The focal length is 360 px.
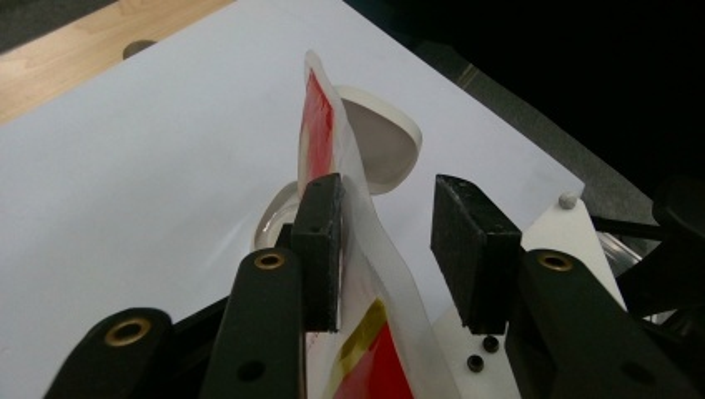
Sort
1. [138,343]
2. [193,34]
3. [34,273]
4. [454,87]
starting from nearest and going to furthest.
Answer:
1. [138,343]
2. [34,273]
3. [193,34]
4. [454,87]

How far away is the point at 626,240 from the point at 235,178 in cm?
152.5

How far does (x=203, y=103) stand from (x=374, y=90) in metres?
0.200

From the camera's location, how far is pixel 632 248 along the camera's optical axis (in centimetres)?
134.4

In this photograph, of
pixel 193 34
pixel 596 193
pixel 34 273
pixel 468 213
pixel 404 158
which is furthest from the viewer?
pixel 596 193

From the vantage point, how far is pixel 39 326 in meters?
0.265

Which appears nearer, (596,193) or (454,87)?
(454,87)

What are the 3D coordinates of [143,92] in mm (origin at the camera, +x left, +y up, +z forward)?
(214, 110, 368)

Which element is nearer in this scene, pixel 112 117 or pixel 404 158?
pixel 404 158

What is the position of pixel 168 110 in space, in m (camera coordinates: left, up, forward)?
(0.188, 0.091, 0.366)

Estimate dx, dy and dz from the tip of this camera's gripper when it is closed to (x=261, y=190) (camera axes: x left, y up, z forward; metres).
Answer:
(0.100, 0.011, 0.245)

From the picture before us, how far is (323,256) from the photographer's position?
7.7 centimetres

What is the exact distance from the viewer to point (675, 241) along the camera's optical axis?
1.266 ft

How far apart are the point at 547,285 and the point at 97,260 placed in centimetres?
33.5

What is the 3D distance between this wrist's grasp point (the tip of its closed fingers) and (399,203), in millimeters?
282

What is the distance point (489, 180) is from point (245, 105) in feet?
0.973

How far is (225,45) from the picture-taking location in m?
0.419

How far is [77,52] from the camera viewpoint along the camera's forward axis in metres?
0.389

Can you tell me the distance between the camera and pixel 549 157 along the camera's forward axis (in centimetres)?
47.8

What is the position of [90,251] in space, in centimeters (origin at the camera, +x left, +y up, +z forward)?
(21.6, -4.3, 29.4)

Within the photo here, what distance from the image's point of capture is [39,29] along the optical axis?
110.8 cm

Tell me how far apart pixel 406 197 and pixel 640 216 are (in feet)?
4.810

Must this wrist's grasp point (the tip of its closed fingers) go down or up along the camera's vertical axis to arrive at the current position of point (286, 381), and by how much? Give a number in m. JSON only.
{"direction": "down", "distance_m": 0.022}

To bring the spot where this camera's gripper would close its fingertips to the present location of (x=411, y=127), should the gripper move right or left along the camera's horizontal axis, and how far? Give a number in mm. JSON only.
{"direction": "right", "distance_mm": 24}

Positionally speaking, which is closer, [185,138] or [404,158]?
[404,158]

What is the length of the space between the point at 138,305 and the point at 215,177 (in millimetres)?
129

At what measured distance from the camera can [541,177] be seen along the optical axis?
1.508 feet
